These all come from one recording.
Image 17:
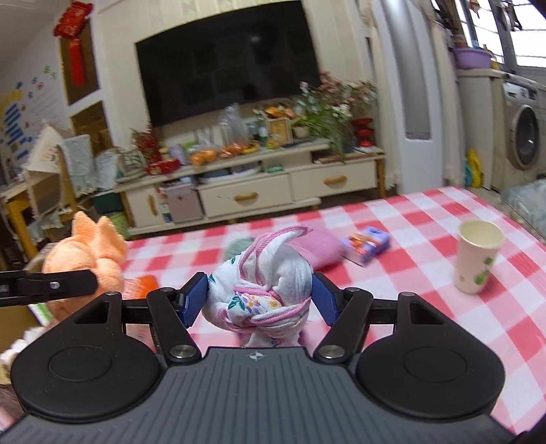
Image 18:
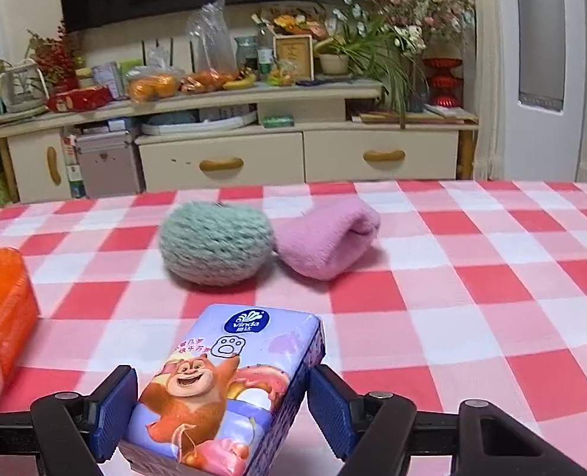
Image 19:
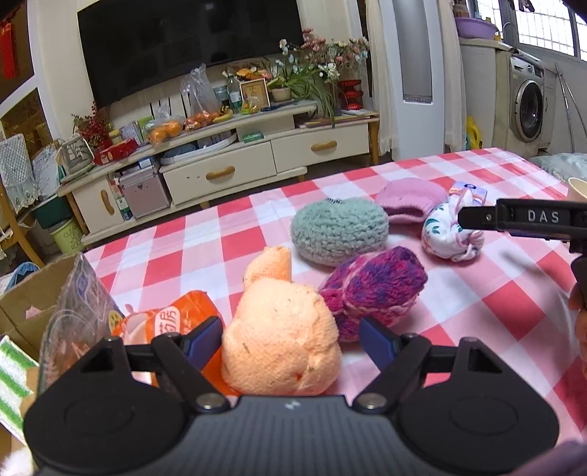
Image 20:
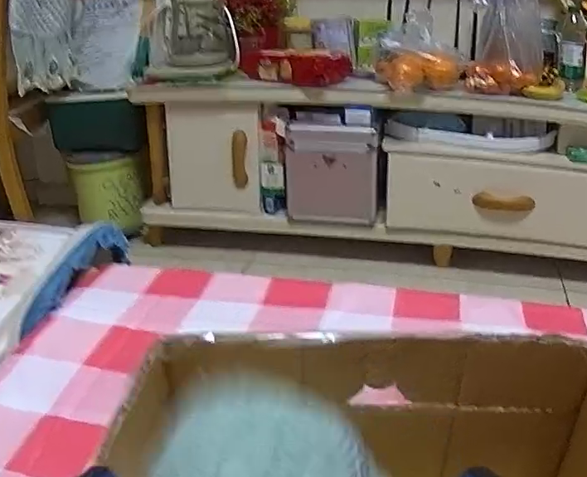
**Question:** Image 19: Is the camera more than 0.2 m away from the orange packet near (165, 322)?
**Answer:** No.

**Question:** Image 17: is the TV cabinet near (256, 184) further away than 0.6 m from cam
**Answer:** Yes.

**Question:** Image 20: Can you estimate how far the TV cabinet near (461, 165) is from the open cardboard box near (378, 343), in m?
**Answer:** 1.10

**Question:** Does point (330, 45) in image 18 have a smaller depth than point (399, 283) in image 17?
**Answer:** No.

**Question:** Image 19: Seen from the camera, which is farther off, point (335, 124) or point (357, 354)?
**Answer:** point (335, 124)

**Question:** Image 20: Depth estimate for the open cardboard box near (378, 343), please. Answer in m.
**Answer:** 0.27

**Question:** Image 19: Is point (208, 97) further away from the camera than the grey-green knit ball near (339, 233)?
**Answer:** Yes.

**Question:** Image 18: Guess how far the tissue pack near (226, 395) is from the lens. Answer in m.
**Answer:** 0.11

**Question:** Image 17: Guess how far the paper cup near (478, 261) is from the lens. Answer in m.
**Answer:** 0.19

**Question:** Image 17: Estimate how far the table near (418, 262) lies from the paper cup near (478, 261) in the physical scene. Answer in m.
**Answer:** 0.12

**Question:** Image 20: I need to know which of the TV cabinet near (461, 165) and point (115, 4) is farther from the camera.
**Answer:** point (115, 4)

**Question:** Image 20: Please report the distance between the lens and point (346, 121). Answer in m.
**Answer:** 1.32

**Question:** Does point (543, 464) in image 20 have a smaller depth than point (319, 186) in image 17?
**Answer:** Yes.

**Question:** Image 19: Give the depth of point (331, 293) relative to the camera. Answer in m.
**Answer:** 0.17

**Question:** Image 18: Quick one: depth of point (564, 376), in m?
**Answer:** 0.21

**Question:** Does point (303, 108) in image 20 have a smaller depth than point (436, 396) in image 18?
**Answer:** No.

